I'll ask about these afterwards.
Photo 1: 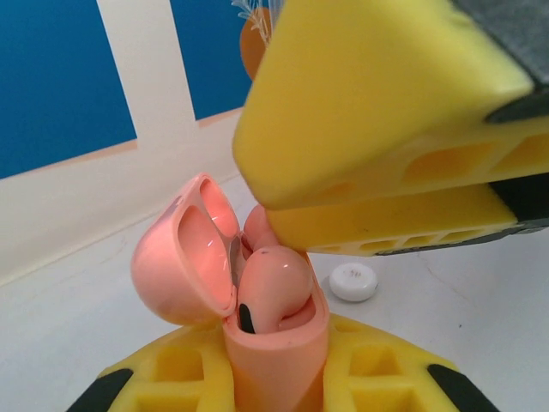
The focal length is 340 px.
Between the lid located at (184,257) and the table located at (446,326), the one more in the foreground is the lid.
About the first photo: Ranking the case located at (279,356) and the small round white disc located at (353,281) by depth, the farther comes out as the small round white disc.
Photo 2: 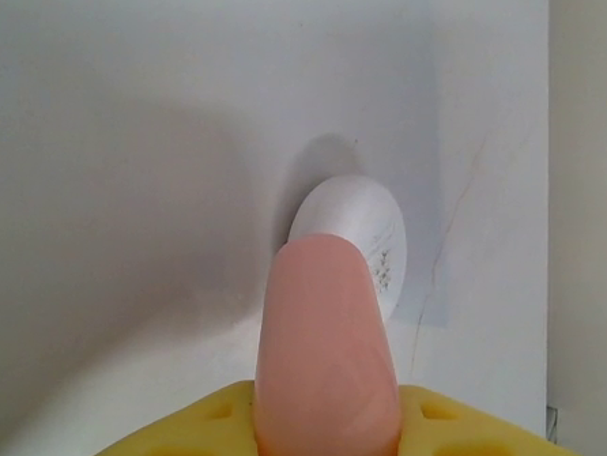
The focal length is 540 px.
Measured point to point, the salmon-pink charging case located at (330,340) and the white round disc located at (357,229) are 68 mm apart.
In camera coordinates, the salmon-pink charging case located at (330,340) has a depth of 75 mm.
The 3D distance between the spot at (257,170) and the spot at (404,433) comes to 81 mm.
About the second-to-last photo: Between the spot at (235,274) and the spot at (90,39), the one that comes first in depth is the spot at (235,274).
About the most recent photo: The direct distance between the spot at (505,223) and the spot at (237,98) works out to 265 mm.
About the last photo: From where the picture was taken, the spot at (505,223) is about 345 mm away.
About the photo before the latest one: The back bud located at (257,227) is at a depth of 88 mm.
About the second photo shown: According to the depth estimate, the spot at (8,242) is 87 mm from the camera.
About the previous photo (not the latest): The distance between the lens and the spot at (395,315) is 321 mm.
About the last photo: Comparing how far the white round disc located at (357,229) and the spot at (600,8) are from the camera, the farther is the spot at (600,8).
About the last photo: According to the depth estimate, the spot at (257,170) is 136 mm from the camera.
